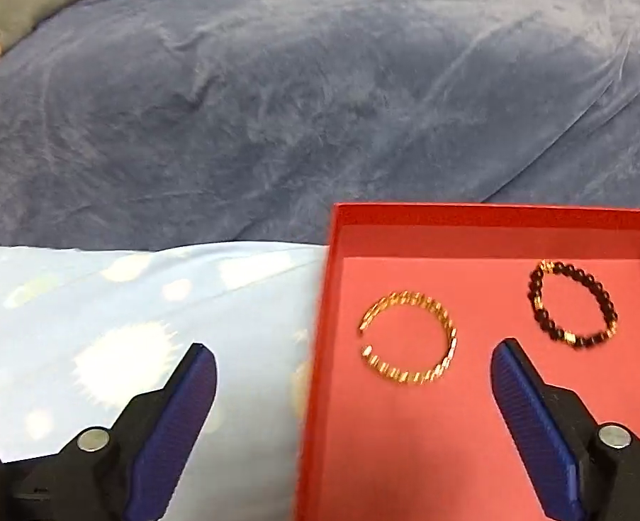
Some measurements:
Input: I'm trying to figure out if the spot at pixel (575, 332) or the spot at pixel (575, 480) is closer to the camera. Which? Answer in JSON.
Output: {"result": "spot at pixel (575, 480)"}
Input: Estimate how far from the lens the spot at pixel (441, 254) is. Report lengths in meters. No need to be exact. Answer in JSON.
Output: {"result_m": 0.28}
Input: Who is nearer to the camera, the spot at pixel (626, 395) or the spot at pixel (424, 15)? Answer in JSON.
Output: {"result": "spot at pixel (626, 395)"}
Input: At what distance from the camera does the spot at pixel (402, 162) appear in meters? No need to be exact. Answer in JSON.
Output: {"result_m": 0.67}
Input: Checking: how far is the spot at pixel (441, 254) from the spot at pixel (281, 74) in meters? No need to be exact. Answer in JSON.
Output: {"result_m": 0.46}
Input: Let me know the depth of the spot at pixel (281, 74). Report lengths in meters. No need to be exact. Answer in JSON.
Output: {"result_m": 0.62}
